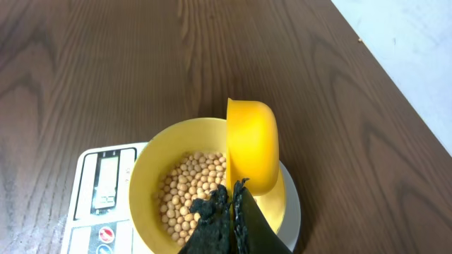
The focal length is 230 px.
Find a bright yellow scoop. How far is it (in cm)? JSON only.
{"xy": [253, 149], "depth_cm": 12.3}
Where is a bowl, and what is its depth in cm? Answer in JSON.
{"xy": [196, 134], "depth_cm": 21.3}
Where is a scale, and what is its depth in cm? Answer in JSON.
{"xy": [99, 231], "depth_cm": 20.4}
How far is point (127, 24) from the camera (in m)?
0.387
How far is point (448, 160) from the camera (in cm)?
32.0
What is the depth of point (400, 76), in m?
0.382
